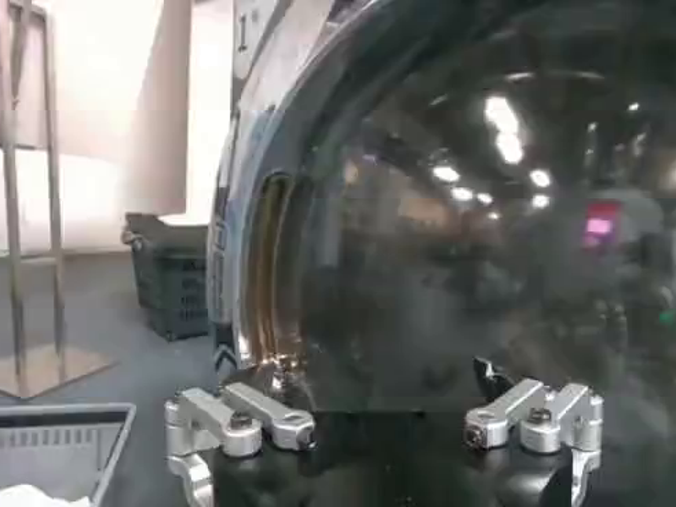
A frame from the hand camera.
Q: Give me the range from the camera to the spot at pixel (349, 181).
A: 41.1 centimeters.
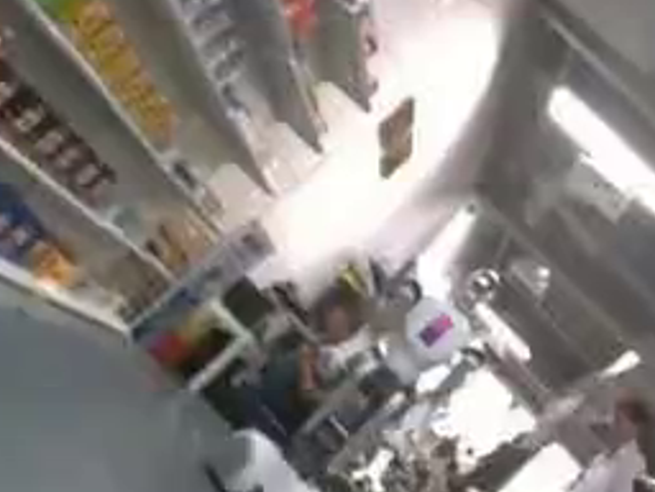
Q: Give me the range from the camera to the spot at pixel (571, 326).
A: 795.3 centimeters.
